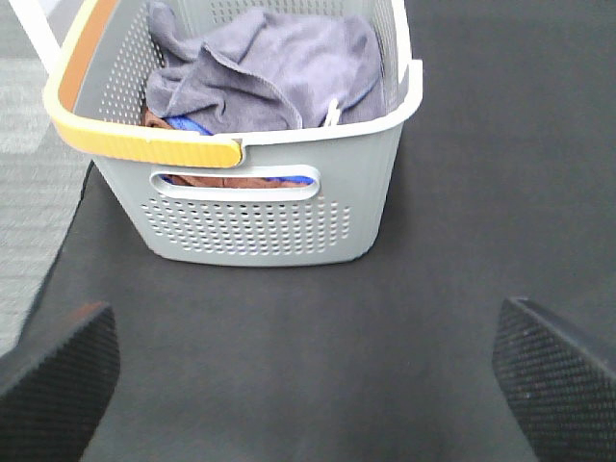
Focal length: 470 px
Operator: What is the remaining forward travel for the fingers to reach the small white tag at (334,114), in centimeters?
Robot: 37.3 cm.
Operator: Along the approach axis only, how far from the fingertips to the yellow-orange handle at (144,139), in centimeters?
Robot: 19.4 cm.
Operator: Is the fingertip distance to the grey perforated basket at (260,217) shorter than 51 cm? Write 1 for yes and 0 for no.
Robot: 1
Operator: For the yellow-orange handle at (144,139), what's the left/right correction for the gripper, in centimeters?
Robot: 9.8 cm to the left.
